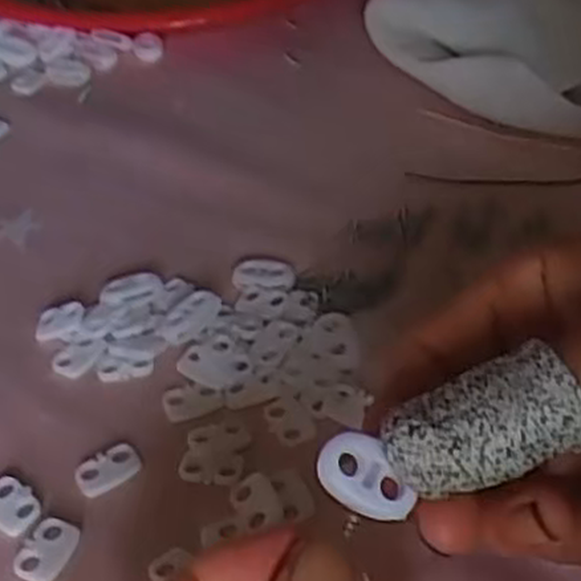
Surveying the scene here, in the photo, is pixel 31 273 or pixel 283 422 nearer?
pixel 283 422

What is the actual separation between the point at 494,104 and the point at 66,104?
195mm

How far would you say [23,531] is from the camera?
0.27 m

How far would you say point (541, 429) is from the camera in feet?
0.63

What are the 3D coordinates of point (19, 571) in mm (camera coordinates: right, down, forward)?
(-72, 75, 258)

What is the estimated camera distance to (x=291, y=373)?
0.30 m

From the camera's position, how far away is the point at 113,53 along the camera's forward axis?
463 millimetres

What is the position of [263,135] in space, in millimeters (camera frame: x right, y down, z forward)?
(-12, -67, 403)

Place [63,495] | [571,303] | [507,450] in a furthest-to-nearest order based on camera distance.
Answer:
[63,495] > [571,303] > [507,450]

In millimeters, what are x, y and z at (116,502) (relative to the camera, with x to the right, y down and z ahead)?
(-49, 60, 272)

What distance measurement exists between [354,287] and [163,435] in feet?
0.28

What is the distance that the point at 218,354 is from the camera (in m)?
0.30

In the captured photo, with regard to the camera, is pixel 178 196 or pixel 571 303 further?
pixel 178 196

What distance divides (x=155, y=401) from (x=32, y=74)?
0.22 metres

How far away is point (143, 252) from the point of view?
36.0 cm

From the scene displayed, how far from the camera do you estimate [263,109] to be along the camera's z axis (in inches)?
16.63

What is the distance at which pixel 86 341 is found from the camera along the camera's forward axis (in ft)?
1.04

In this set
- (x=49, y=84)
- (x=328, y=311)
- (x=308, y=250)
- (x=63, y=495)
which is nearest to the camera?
(x=63, y=495)

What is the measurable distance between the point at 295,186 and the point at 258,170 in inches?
0.83

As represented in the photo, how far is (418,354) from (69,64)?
0.969ft

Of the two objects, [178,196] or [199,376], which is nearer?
[199,376]

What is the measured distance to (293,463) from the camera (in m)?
0.28

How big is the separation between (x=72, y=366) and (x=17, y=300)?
0.141ft
